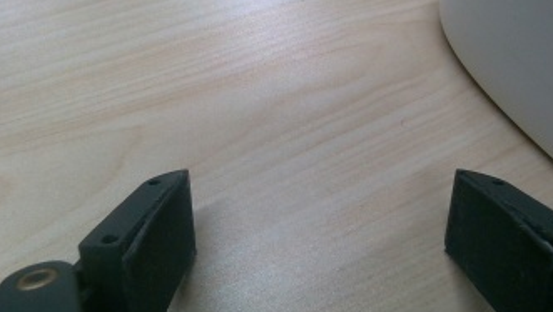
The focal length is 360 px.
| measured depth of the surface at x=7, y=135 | 15 centimetres. |
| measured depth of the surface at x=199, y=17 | 19 centimetres. |
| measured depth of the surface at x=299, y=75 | 17 centimetres. |
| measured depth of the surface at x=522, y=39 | 13 centimetres. |
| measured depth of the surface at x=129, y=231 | 7 centimetres. |
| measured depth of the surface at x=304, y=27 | 18 centimetres. |
